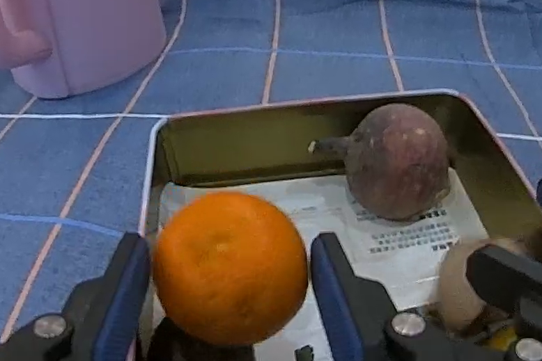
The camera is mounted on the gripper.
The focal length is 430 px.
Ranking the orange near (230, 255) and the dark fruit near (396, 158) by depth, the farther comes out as the dark fruit.
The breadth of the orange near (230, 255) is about 40 mm.
